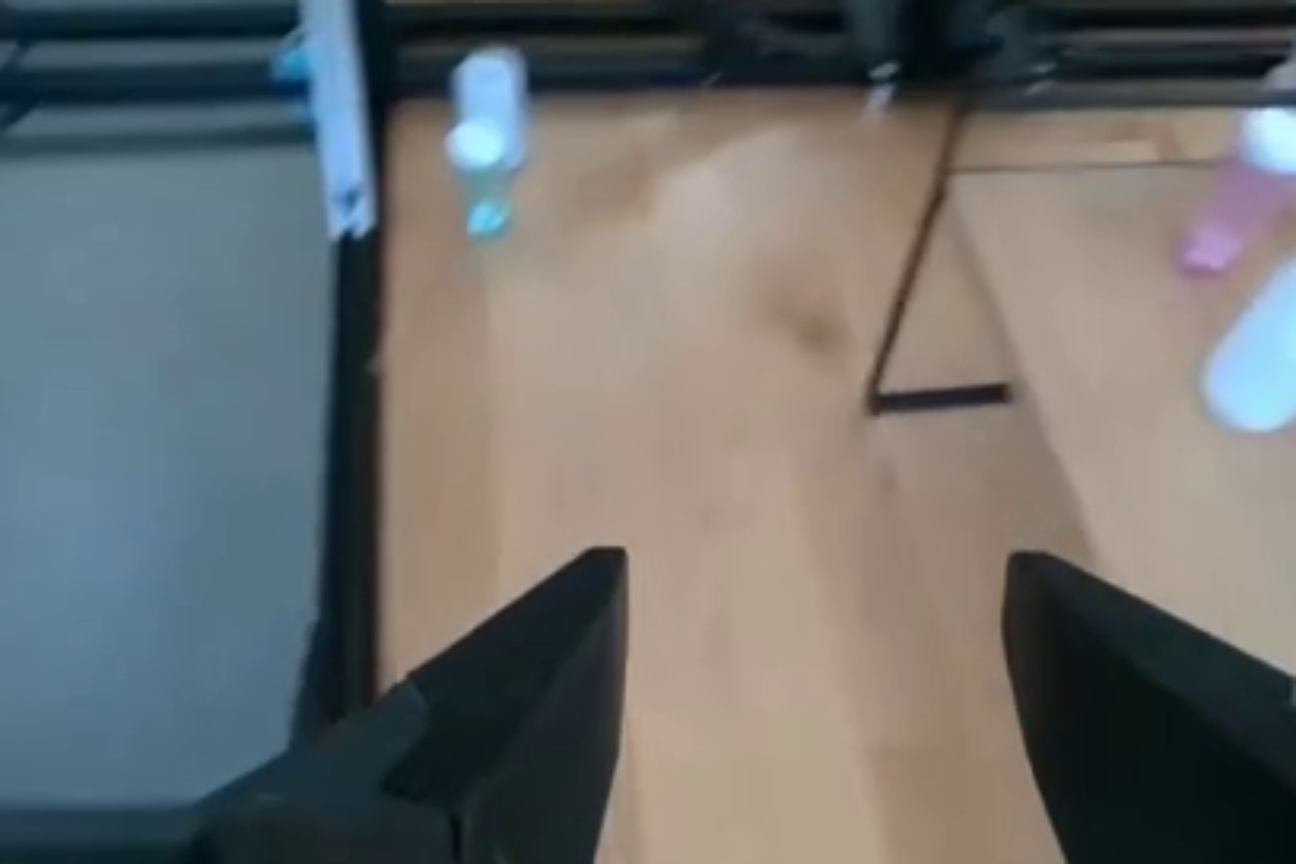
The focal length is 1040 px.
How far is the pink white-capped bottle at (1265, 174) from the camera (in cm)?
37.4
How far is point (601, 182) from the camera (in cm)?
59.3
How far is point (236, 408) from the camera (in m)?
1.365
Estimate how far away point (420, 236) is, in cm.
55.7
